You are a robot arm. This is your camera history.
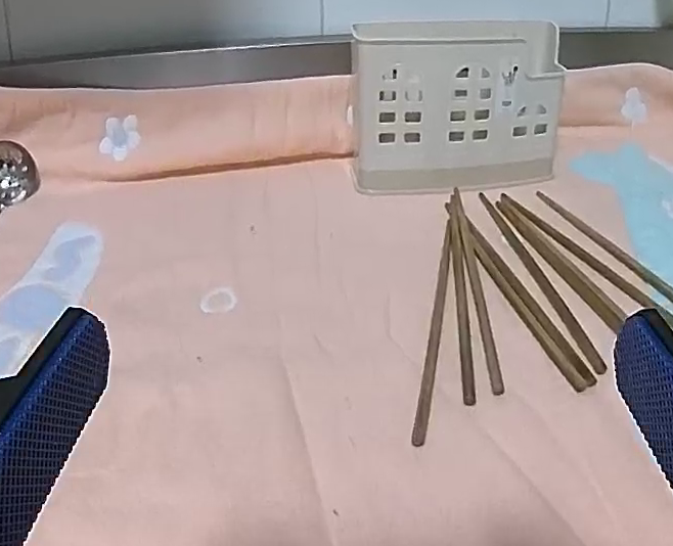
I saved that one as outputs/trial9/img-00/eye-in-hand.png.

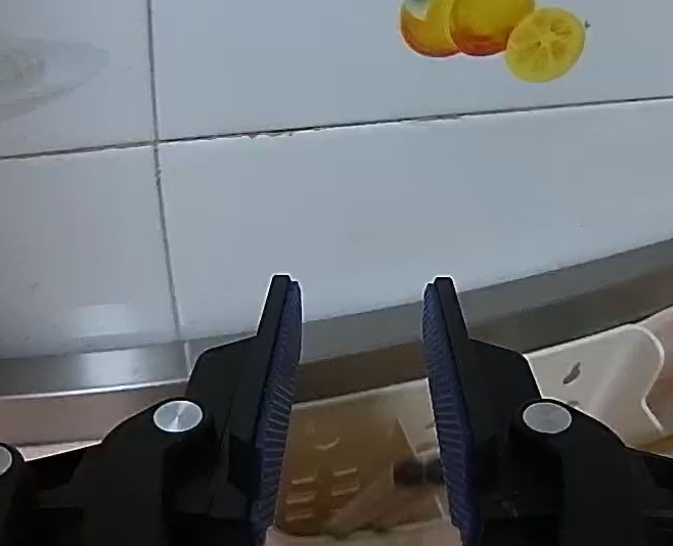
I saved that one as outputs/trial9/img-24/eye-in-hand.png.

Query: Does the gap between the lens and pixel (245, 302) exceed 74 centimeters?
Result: nope
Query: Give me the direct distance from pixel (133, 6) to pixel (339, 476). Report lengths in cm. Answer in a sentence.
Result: The distance from pixel (133, 6) to pixel (339, 476) is 21.4 centimeters.
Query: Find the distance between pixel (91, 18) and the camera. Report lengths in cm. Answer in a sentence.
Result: The camera is separated from pixel (91, 18) by 19.9 centimeters.
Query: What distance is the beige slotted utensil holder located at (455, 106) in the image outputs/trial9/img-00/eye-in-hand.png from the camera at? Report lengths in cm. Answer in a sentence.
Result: Relative to the camera, the beige slotted utensil holder located at (455, 106) in the image outputs/trial9/img-00/eye-in-hand.png sits at a depth of 51.6 centimeters.
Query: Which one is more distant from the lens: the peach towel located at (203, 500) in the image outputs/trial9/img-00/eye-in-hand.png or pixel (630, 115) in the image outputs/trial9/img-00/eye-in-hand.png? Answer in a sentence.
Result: Between the peach towel located at (203, 500) in the image outputs/trial9/img-00/eye-in-hand.png and pixel (630, 115) in the image outputs/trial9/img-00/eye-in-hand.png, the more distant from the lens is pixel (630, 115) in the image outputs/trial9/img-00/eye-in-hand.png.
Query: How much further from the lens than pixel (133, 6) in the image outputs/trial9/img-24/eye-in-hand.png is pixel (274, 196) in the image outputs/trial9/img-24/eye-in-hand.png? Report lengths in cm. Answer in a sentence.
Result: Along the depth axis, pixel (274, 196) in the image outputs/trial9/img-24/eye-in-hand.png lies beyond pixel (133, 6) in the image outputs/trial9/img-24/eye-in-hand.png by 7.0 centimeters.
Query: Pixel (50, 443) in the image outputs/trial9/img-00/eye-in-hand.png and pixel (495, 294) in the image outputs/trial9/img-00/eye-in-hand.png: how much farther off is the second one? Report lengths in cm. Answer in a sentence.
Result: Pixel (495, 294) in the image outputs/trial9/img-00/eye-in-hand.png is more remote from the camera than pixel (50, 443) in the image outputs/trial9/img-00/eye-in-hand.png by 33.8 centimeters.
